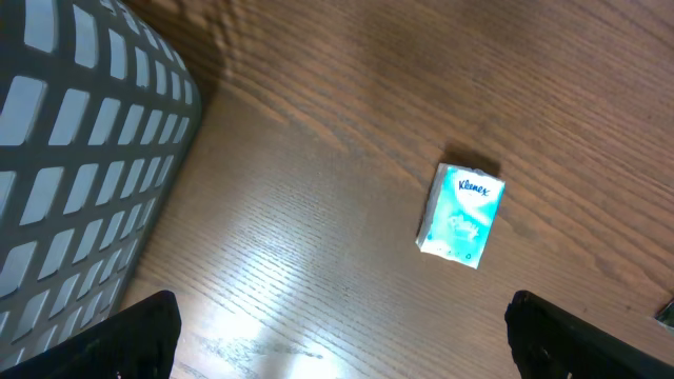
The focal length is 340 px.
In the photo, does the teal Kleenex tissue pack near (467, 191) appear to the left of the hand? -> No
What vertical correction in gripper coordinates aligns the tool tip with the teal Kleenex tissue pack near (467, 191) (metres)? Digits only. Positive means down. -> 0.048
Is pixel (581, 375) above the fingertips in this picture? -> No
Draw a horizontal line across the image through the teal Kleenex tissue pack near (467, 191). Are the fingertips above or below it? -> Below
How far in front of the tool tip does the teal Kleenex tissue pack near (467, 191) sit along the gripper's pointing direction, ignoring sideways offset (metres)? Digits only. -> 0.174
